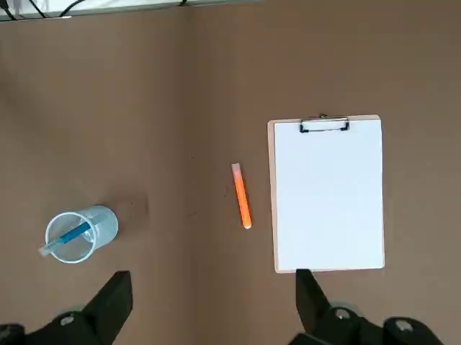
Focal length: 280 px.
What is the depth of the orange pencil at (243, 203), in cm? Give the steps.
Real size ≈ 13.5 cm
Edges: (235, 163), (248, 228)
Size in the image = √((248 − 235)² + (228 − 163)²) = 66 px
Depth = focal length × real size / size in the image = 280 × 13.5 / 66 = 57.3 cm
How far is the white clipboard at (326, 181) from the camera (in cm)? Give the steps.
Real size ≈ 30.8 cm
Edges: (324, 118), (331, 270)
Size in the image = √((331 − 324)² + (270 − 118)²) = 152 px
Depth = focal length × real size / size in the image = 280 × 30.8 / 152 = 56.7 cm
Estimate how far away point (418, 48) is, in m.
0.549
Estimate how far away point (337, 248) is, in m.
0.562
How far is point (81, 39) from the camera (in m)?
0.563
